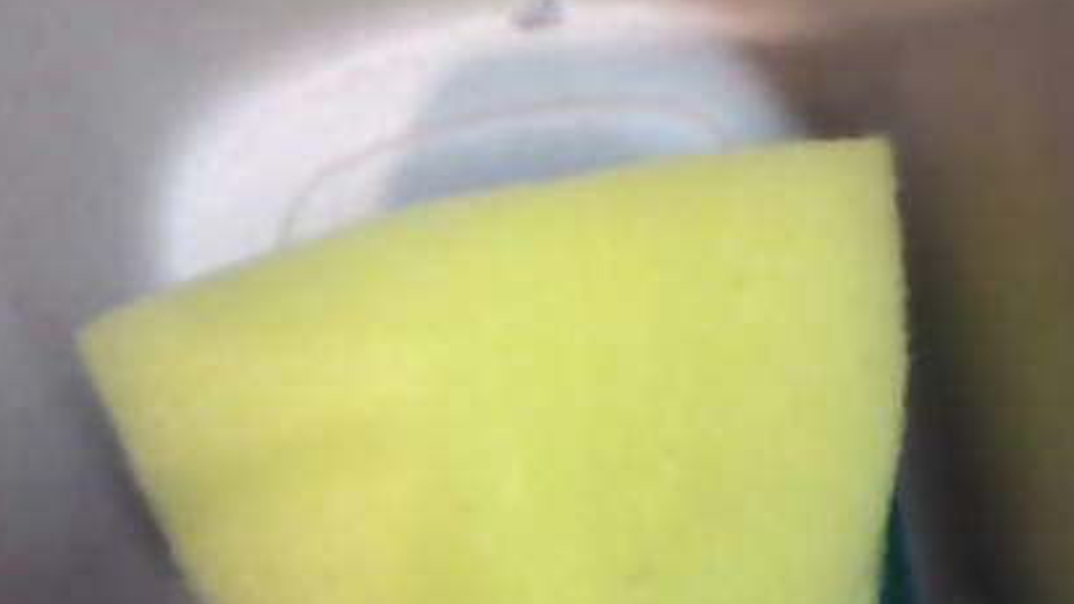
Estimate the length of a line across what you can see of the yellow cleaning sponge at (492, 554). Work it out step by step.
Actual size ≈ 5.4 cm
Endpoints: (190, 578), (884, 523)
Size in the image = √((884 - 190)² + (578 - 523)²) = 696 px
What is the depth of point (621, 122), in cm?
12.3
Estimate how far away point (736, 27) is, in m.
0.119
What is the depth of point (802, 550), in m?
0.088
